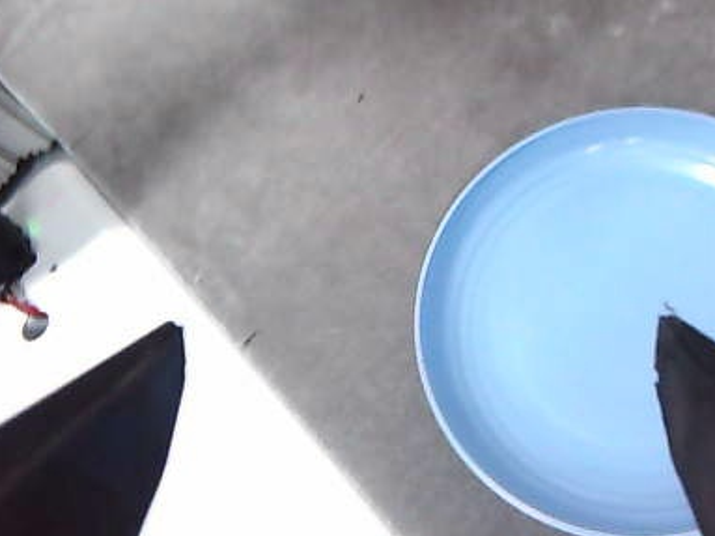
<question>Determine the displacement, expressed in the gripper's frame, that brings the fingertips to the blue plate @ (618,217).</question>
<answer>Right by 3.9 inches / down by 4.4 inches / forward by 10.7 inches</answer>
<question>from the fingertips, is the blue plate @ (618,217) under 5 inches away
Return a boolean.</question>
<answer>False</answer>
